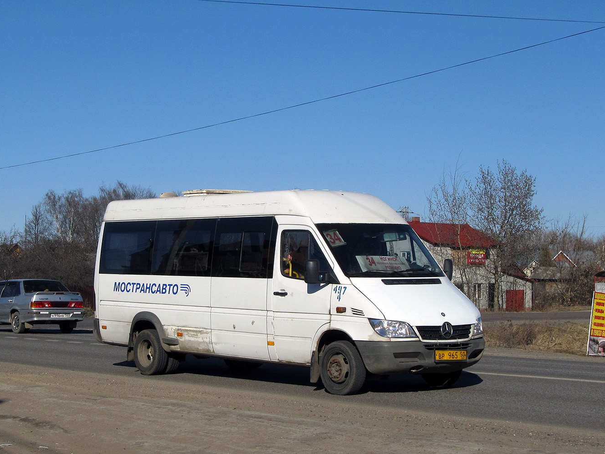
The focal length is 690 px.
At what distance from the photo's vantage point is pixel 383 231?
9611mm

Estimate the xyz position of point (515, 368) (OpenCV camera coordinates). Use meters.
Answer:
(3.78, 2.51, 12.26)

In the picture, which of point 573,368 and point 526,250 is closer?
point 573,368

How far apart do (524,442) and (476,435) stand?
0.46 meters

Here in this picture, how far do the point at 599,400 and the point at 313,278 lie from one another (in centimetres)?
389

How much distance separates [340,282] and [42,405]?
3.90 m

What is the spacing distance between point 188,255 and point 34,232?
232 ft

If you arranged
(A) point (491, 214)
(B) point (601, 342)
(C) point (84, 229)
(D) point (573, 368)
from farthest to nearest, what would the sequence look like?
(C) point (84, 229) → (A) point (491, 214) → (B) point (601, 342) → (D) point (573, 368)

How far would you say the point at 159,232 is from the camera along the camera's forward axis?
11387 millimetres

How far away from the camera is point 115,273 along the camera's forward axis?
39.2ft

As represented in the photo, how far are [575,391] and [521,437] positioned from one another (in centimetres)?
335

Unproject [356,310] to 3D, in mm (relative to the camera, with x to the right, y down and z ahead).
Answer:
(674, 1045, 8603)

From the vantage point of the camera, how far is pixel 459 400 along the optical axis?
8.60m

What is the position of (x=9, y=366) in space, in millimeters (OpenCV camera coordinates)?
(-5461, 2595, 12850)

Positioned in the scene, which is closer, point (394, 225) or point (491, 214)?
point (394, 225)

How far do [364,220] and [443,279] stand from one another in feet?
4.45

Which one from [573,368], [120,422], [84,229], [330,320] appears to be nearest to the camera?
[120,422]

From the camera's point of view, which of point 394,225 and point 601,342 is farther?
point 601,342

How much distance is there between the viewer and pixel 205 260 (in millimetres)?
10599

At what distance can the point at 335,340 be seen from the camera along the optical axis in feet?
29.6

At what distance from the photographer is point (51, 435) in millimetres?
6644

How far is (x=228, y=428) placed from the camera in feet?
22.2

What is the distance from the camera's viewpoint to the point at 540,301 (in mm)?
56720
